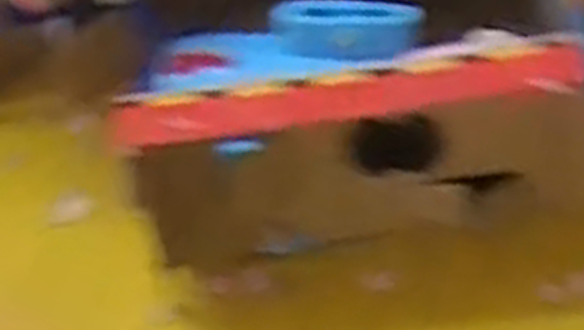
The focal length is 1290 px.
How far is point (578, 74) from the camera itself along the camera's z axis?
401 millimetres

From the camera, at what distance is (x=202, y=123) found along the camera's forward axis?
419 mm

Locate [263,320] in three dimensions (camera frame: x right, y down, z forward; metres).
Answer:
(-0.010, 0.056, 0.467)

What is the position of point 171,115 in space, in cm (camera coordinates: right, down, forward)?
(-3.9, -1.6, 42.1)

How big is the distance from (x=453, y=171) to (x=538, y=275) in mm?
49

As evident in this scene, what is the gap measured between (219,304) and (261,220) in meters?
0.04

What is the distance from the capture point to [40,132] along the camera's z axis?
55.4 centimetres

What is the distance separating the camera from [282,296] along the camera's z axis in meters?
0.47

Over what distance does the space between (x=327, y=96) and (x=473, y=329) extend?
0.337 feet

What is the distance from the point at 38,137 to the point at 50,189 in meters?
0.03

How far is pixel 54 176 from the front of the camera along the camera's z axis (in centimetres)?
53.6

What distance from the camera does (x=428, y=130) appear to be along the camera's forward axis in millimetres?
453

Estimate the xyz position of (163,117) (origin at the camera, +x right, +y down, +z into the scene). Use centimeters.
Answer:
(-4.1, -1.5, 41.9)

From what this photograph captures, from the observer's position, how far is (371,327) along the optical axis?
0.46 metres

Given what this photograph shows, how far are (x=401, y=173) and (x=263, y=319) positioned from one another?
73 mm

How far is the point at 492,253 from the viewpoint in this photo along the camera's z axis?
1.529 feet

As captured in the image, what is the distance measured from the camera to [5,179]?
21.26 inches

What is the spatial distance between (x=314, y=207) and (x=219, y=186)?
0.125 feet
